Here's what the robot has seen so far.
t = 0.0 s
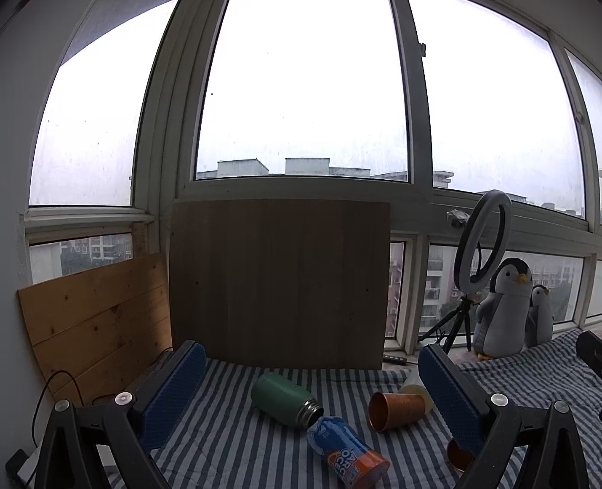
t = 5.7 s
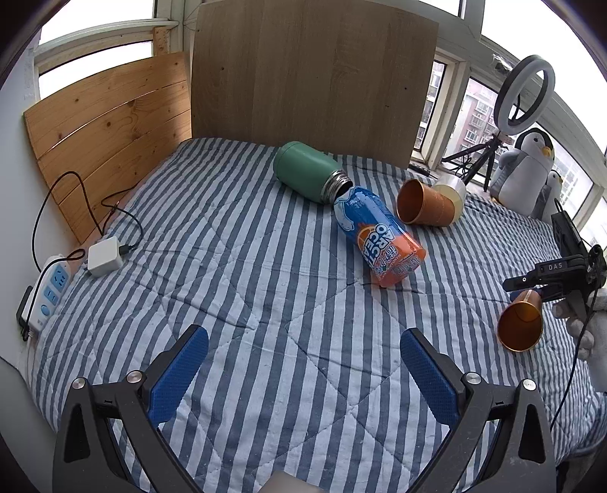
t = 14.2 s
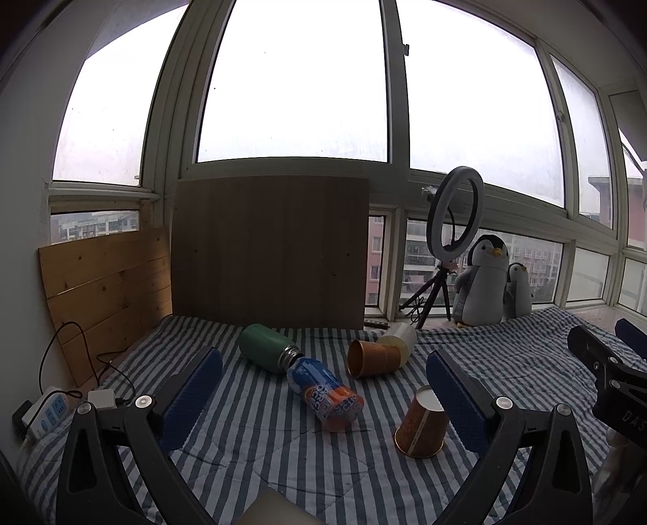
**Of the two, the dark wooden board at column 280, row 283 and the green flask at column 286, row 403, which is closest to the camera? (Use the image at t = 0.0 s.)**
The green flask.

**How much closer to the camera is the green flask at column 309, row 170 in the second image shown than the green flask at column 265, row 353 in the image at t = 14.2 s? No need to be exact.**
10cm.

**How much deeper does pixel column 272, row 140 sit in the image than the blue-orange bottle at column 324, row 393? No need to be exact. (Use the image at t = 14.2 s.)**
33cm.

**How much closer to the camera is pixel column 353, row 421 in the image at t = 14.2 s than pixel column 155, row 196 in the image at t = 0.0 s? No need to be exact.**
33cm.

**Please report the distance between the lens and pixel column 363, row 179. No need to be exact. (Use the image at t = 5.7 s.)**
42cm.

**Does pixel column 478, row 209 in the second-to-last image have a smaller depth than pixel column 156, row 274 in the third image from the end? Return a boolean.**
True

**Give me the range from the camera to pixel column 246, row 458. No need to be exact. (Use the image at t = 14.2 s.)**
24cm.

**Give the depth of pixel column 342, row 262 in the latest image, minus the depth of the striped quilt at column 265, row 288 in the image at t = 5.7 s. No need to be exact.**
38cm.

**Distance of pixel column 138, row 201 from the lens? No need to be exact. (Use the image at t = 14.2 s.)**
53cm.

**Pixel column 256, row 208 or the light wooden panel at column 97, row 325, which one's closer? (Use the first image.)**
The light wooden panel at column 97, row 325.

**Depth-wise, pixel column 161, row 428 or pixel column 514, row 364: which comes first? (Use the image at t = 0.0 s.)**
Pixel column 161, row 428.

